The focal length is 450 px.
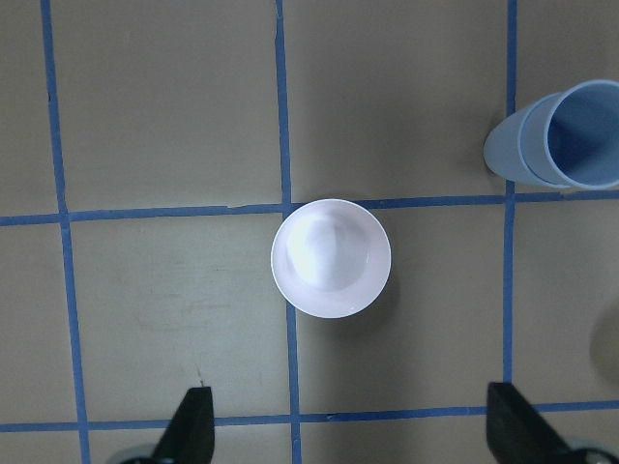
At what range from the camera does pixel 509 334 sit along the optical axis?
1.641 feet

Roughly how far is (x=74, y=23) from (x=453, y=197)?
0.437 m

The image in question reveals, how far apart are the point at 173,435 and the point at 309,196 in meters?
0.380

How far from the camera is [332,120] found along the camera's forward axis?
47.6 centimetres

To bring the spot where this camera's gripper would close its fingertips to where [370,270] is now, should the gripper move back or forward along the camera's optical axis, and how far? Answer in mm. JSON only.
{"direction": "forward", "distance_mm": 317}

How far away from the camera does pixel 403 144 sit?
0.479 metres

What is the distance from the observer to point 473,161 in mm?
481

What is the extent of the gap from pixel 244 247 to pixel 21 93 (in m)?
0.284

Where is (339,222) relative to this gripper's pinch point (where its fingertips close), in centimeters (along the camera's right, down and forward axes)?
(1.8, -6.9, 32.1)

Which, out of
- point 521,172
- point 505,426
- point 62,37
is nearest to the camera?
point 505,426

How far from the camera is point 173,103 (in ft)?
1.551

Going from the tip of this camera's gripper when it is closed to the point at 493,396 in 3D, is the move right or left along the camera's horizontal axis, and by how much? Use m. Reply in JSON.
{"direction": "right", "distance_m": 0.044}

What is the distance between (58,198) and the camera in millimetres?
482

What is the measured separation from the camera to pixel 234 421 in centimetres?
50.9

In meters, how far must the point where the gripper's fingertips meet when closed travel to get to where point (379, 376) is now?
0.364

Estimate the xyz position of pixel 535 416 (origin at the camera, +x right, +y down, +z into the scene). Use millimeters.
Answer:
(61, 50, 122)

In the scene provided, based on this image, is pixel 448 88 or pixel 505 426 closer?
pixel 505 426

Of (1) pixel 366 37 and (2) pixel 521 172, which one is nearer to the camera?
(2) pixel 521 172

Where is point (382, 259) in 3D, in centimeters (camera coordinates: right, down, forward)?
(7.2, 2.6, 45.9)

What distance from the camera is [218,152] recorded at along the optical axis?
47.8 centimetres

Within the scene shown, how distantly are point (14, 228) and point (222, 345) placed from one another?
0.851 feet

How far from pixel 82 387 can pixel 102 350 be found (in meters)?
0.049

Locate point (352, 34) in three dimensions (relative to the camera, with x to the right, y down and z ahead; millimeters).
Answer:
(42, -208, 467)

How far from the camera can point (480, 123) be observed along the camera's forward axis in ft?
1.565

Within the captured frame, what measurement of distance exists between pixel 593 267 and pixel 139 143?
1.676 ft

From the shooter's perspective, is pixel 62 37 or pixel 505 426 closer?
pixel 505 426

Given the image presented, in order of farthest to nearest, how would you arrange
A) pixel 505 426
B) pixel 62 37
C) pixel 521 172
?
1. pixel 62 37
2. pixel 521 172
3. pixel 505 426
